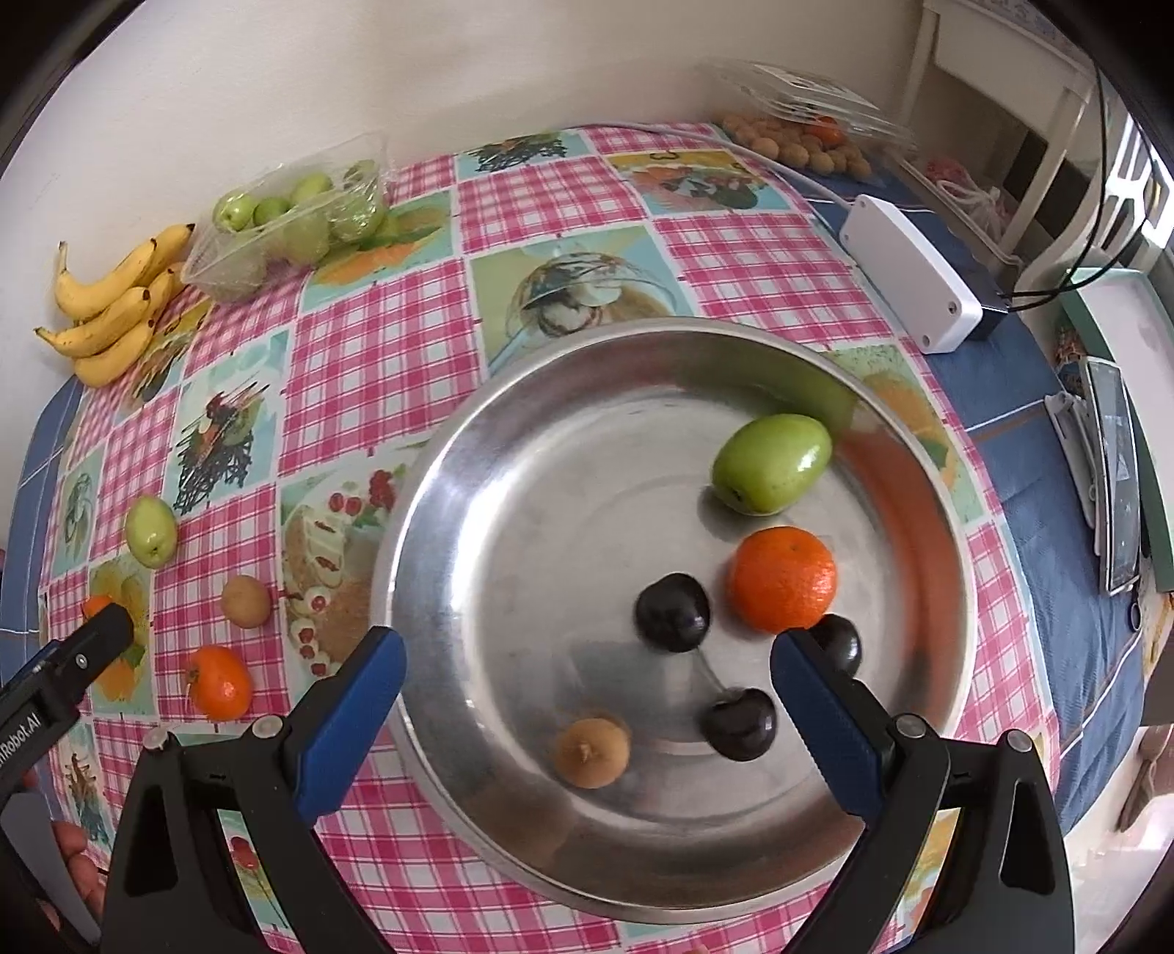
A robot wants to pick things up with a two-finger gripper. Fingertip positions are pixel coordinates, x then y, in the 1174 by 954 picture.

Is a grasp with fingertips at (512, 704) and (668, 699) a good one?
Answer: No

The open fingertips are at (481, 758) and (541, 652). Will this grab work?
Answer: No

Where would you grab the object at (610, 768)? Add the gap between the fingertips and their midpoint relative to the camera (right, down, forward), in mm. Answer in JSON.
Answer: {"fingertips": [[528, 735], [657, 757]], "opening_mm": 48, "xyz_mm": [3, 89, 148]}

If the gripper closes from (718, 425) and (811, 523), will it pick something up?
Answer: Yes

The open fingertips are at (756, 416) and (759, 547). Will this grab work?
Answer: Yes

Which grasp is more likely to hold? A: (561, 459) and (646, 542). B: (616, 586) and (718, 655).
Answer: B

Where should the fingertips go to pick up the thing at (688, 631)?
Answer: [[631, 567], [713, 666]]

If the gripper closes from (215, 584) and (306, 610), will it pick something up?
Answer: Yes

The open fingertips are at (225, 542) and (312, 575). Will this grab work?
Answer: No

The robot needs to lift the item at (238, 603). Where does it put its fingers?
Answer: [[248, 651], [263, 558]]

